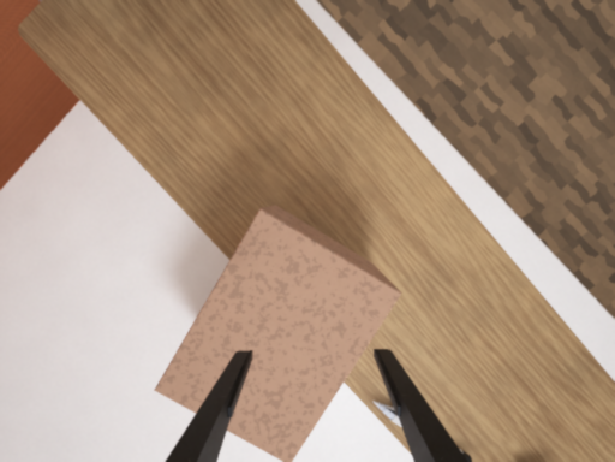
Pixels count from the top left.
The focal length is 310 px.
From the camera's viewpoint, the farther of the spot at pixel x=475, y=190 and the box seen at x=285, y=327 is the spot at pixel x=475, y=190.
The spot at pixel x=161, y=33 appears at a camera distance of 274 mm.
The camera is separated from the spot at pixel x=587, y=35 by 847 mm.
